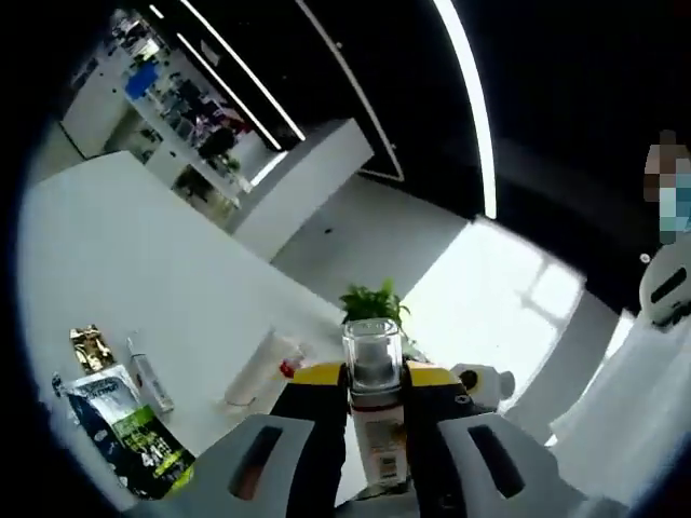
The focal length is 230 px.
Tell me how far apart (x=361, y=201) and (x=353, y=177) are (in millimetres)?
731

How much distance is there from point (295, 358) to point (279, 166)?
9.765 feet

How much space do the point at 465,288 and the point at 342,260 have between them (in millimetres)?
1664

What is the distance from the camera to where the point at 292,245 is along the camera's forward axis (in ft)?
12.03

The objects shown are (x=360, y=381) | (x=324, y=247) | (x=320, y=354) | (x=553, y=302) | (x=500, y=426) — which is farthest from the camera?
(x=324, y=247)

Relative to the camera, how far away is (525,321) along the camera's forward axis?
1.92 m

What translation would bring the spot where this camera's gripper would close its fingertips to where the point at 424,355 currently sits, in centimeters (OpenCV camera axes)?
(59.6, 89.1, 211.6)

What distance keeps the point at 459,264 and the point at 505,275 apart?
570 millimetres

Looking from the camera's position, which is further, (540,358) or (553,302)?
(553,302)

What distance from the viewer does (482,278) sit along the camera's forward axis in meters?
2.33

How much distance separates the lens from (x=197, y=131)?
2918 millimetres

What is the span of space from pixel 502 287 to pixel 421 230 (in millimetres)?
1273

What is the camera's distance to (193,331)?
1.091 feet

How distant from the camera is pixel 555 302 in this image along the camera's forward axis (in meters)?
1.81

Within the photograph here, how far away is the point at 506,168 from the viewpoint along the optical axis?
2.05 metres

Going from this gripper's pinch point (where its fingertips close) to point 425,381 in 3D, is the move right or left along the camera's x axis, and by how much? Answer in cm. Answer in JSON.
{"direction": "right", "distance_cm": 2.7}

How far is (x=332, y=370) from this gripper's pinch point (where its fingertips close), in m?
0.03

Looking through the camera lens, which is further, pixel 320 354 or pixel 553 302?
pixel 553 302

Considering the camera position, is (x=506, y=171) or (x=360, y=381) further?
(x=506, y=171)

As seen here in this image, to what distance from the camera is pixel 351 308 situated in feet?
3.56

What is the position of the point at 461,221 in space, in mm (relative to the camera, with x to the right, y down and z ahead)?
(1199, -576, 2748)

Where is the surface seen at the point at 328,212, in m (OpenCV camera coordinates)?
(-0.666, -0.909, 3.718)

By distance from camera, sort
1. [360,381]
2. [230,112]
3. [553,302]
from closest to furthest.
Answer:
1. [360,381]
2. [553,302]
3. [230,112]

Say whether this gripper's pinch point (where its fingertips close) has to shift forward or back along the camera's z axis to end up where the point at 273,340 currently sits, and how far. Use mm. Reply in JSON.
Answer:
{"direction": "forward", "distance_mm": 125}

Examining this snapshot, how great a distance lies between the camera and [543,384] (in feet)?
4.97

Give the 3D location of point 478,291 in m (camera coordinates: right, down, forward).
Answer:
(1.205, 0.279, 2.292)

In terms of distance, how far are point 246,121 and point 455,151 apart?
4915 mm
